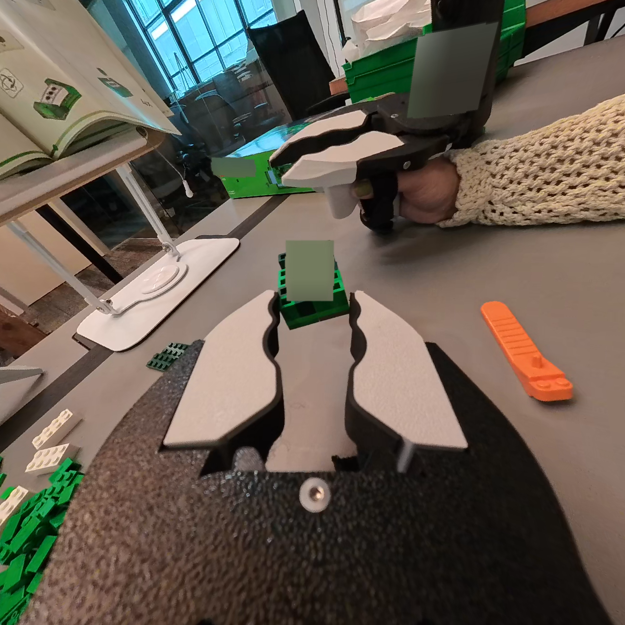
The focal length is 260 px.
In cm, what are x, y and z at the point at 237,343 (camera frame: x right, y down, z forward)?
(-2.6, 1.1, 9.2)

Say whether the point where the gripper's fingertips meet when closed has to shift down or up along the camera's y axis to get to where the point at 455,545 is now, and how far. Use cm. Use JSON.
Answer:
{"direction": "down", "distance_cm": 4.8}

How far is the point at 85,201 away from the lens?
9.688ft

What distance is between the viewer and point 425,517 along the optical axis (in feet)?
0.153

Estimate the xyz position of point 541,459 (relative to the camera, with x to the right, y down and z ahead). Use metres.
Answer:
(0.106, 0.068, 0.122)

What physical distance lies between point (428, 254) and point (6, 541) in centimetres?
37.8

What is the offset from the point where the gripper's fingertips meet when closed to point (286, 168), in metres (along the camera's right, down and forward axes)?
(-0.044, -0.238, 0.305)

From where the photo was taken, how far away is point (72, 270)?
295.2 cm

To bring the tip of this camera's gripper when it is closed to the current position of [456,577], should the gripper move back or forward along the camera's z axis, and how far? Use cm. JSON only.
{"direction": "back", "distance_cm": 10.4}

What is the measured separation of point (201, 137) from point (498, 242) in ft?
12.458

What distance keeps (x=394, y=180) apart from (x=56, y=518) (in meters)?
0.333

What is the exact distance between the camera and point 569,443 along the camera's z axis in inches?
4.82

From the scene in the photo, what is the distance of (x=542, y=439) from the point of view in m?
0.127

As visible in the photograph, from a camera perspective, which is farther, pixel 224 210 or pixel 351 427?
pixel 224 210

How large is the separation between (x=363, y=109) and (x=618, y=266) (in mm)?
223

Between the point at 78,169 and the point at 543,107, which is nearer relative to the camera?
the point at 78,169

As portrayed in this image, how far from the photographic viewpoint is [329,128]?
21.6 centimetres

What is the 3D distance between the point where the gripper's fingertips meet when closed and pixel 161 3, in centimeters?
680.3

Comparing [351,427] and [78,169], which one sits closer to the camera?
[351,427]

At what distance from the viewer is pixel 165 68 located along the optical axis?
16.125ft

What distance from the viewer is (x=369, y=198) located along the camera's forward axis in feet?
0.738

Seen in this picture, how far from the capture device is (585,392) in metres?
0.134

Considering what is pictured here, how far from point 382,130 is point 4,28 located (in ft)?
1.119

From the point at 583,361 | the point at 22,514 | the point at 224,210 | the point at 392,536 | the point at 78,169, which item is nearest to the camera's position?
the point at 392,536

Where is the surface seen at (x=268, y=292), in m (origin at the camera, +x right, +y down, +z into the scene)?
(-0.021, -0.009, 0.123)

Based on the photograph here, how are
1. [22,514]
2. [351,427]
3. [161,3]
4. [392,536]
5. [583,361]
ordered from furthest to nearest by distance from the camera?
[161,3]
[22,514]
[583,361]
[351,427]
[392,536]
